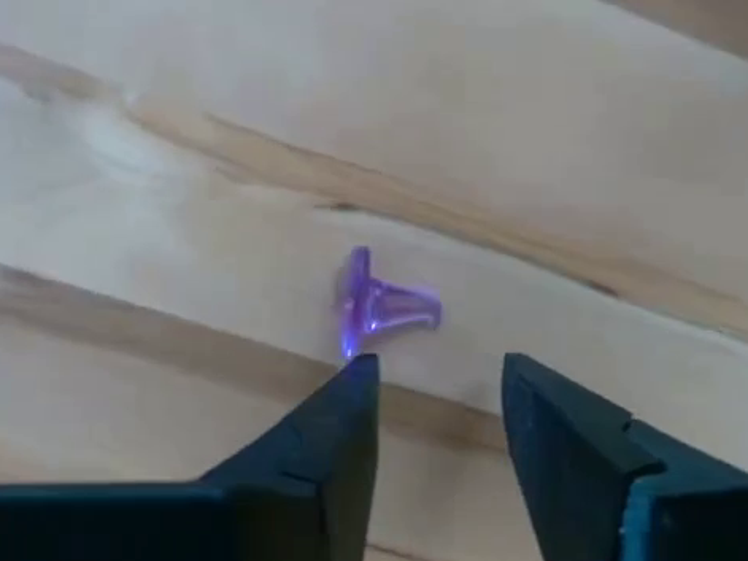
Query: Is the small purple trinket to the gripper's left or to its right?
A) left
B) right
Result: A
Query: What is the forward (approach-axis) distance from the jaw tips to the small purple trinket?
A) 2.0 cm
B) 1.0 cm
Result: B
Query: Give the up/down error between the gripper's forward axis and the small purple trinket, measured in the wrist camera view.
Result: Up: 1.1 cm
